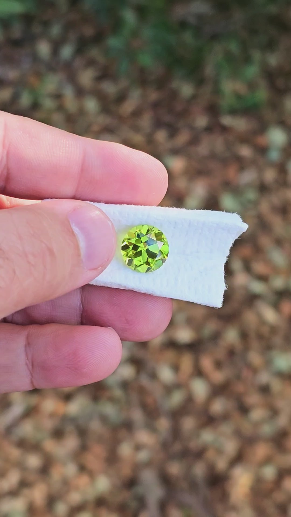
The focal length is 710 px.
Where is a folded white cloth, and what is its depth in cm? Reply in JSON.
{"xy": [184, 252], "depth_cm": 15.4}
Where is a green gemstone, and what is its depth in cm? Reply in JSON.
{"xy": [144, 248], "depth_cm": 15.2}
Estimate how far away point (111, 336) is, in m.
0.170
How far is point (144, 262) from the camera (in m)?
0.153
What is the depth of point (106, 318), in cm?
17.4
